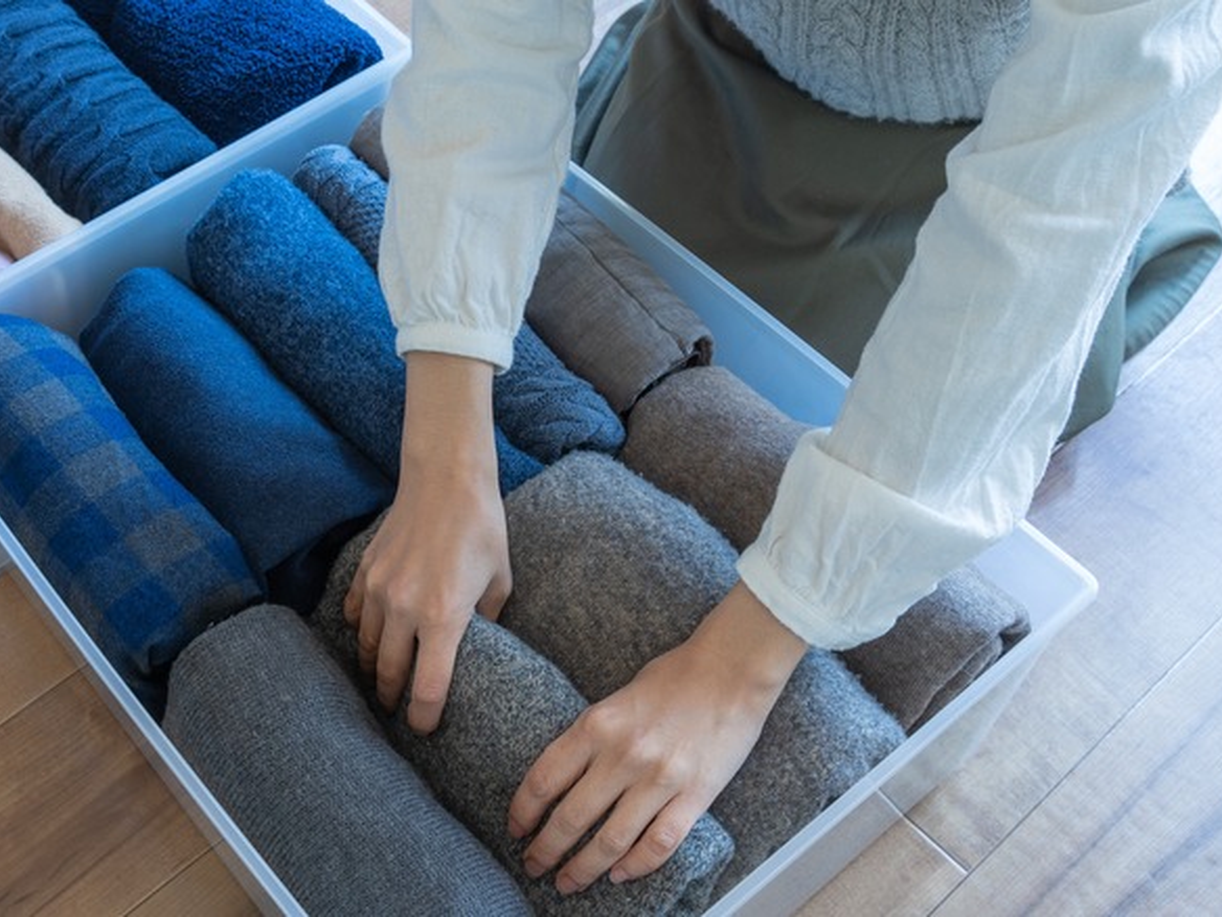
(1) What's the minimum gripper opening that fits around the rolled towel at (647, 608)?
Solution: 0.11 m
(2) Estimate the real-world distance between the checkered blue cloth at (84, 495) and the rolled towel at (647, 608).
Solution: 0.33 m
